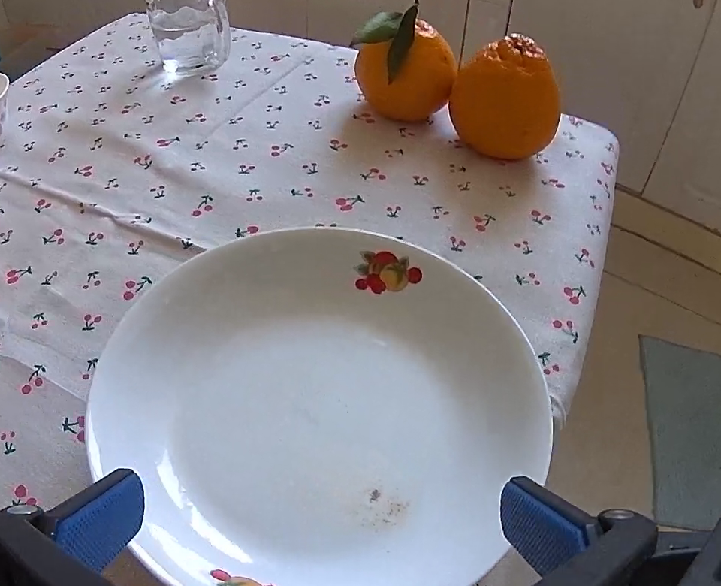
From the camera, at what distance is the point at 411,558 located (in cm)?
19.0

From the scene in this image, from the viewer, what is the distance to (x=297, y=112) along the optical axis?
430 mm

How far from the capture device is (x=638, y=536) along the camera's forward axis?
80mm

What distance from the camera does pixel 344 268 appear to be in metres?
0.273

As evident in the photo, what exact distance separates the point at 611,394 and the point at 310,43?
76.6 cm

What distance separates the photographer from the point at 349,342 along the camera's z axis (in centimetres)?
27.1

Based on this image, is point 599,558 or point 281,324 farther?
point 281,324

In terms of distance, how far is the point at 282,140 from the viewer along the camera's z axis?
15.85 inches

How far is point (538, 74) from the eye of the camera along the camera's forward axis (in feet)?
1.144

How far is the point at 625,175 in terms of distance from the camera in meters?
1.132

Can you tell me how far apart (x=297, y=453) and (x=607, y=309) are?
3.194 feet

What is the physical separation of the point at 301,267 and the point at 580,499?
72.4 cm

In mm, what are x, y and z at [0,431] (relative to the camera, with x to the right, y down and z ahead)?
(-181, 66, 233)

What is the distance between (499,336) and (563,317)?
0.089 meters

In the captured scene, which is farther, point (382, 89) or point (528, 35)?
point (528, 35)

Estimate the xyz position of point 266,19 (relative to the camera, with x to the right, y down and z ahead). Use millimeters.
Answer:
(-221, -681, 1257)

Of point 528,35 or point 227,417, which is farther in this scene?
point 528,35

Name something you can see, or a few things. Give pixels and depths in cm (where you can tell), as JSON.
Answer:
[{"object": "cherry-print tablecloth", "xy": [164, 185], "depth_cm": 36.2}, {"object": "floor mat", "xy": [696, 427], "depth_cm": 87.8}, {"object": "glass mug", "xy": [186, 18]}]
